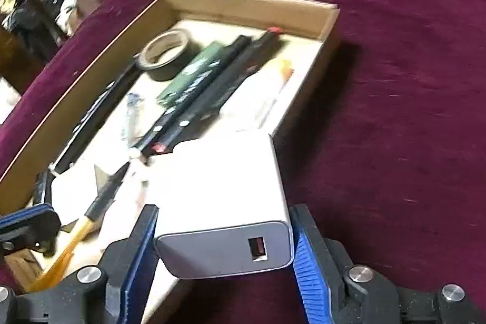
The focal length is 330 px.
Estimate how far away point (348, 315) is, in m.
0.064
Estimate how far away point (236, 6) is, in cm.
28.5
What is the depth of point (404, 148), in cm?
18.3
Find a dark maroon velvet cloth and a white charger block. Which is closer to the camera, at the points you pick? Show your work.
Dark maroon velvet cloth: pixel (478, 140), depth ≈ 16.4 cm
White charger block: pixel (218, 192), depth ≈ 11.1 cm
Compare the depths: 11.1 < 16.4
Answer: white charger block
